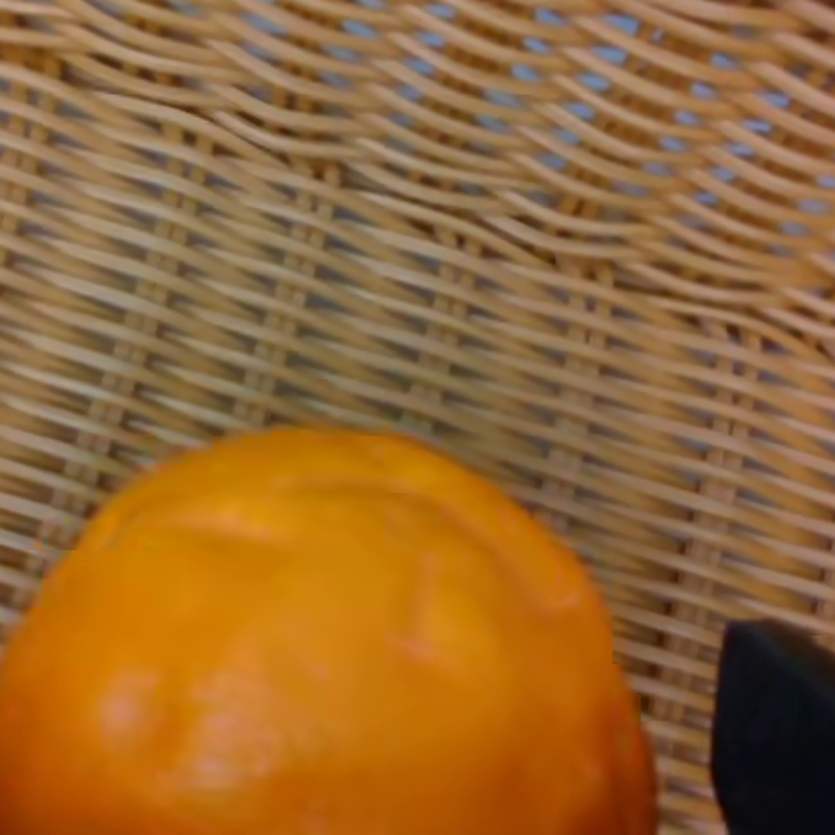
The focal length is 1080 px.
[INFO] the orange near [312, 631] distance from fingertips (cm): 2.0
